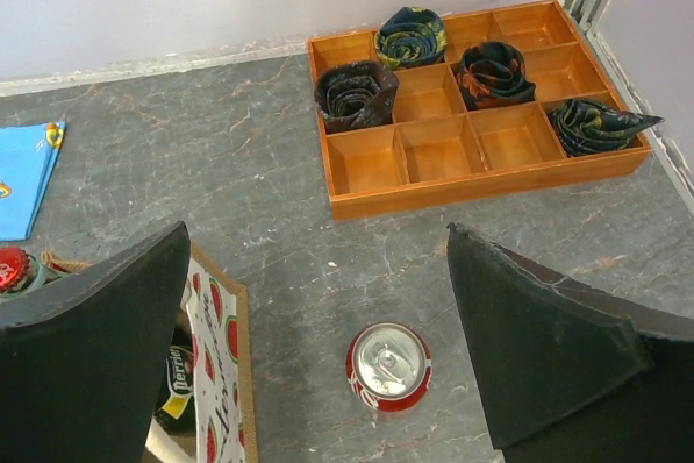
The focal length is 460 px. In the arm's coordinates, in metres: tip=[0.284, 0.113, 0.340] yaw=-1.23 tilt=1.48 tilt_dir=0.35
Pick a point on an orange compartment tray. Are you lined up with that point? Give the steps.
Orange compartment tray: at (434, 147)
Spot straight below the gripper: (357, 374)
Offset right in the picture ≈ 0.101 m
Offset up in the picture ≈ 0.279 m
Picture right, in the arm's axes = (cos(yaw), sin(yaw)) = (cos(-1.23), sin(-1.23)) = (0.334, -0.942)
Picture up, in the arm's axes = (-sin(yaw), cos(yaw)) = (0.942, 0.334)
Move = offset right · picture right + offset up · picture up = 0.101 · (0.334, -0.942) + 0.279 · (0.942, 0.334) = (0.297, -0.002) m
Goal = tip + move = (0.284, 0.113) + (0.297, -0.002) = (0.581, 0.111) m
Distance to move = √(0.297² + (-0.002)²) = 0.297 m
Lined up (within 0.02 m)? 0.297 ≥ 0.02, so no
